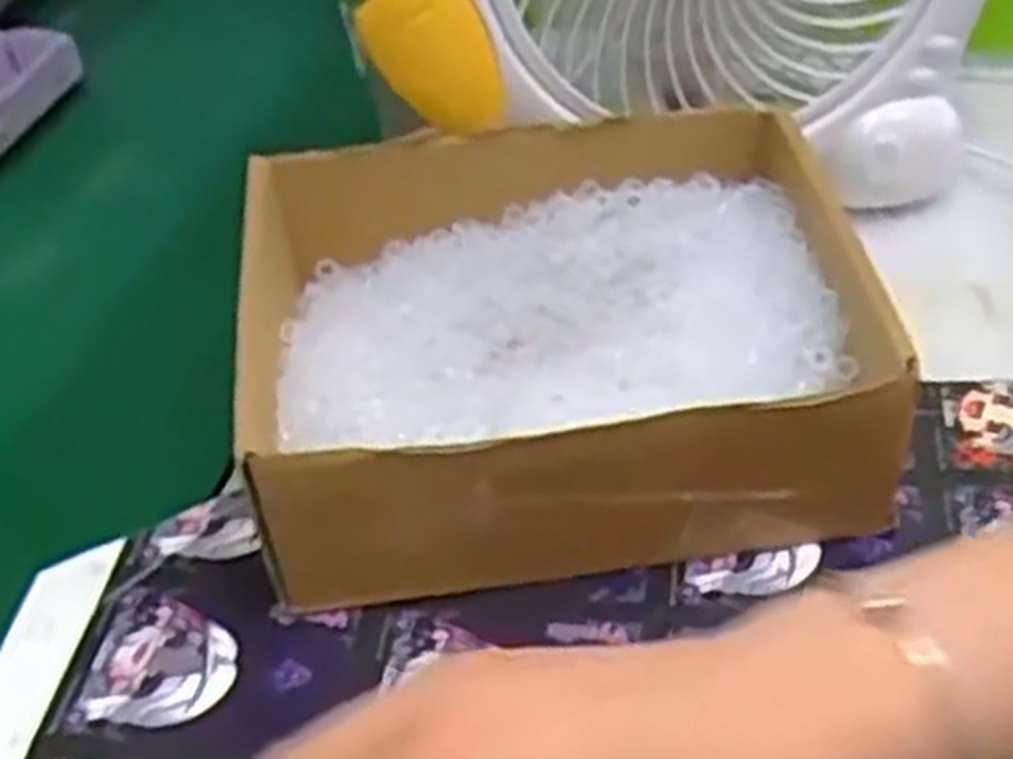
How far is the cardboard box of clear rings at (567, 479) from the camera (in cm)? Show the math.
Endpoints: (232, 432), (914, 347)
Real span ≈ 24.6 cm
Span in the image = √((914 - 232)² + (432 - 347)²) = 687 px
Focal length ≈ 1270 px
Depth = focal length · real span / span in the image = 1270 · 24.6 / 687 = 45.5 cm
